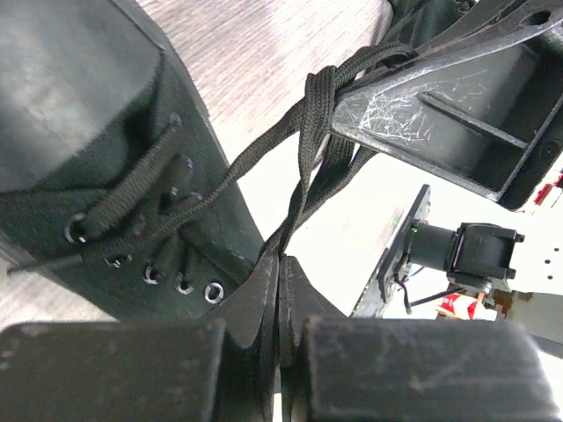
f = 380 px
- Tell me the distance between the camera and pixel (237, 98). No need to be exact.
- approx. 21cm
- Could you figure out which of pixel (64, 208) and pixel (499, 127) is farther away?
- pixel (499, 127)
- Please verify whether the lens is less than 20cm from pixel (366, 214).
- no
- What's the extra depth of pixel (382, 296) beyond pixel (518, 388)? No need to be exact.
- approx. 50cm
- Measure the straight-line distance from pixel (518, 388) to pixel (237, 98). No need to be exact.
- approx. 20cm
- I'd like the distance from the camera to pixel (126, 53). No need to be exact.
- approx. 11cm
